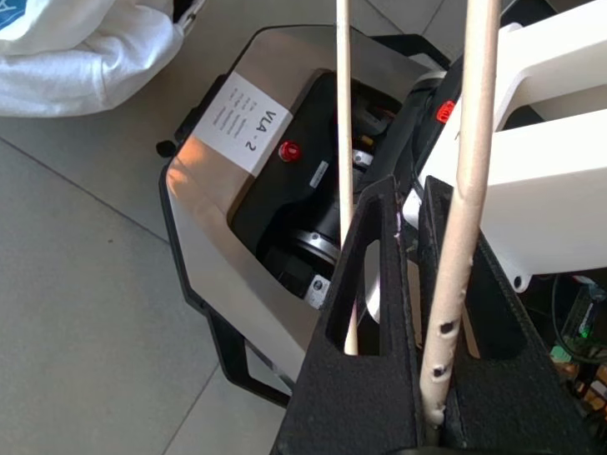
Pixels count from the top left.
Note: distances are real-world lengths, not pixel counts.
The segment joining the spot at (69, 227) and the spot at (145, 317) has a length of 0.178 m.
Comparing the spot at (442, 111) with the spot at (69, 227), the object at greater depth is the spot at (69, 227).
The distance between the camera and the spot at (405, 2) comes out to 1.061 m.
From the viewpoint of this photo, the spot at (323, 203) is 0.760 m away.
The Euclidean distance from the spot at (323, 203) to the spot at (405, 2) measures 0.543 m.
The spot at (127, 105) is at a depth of 0.879 m.
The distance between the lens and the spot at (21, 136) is 0.828 m.
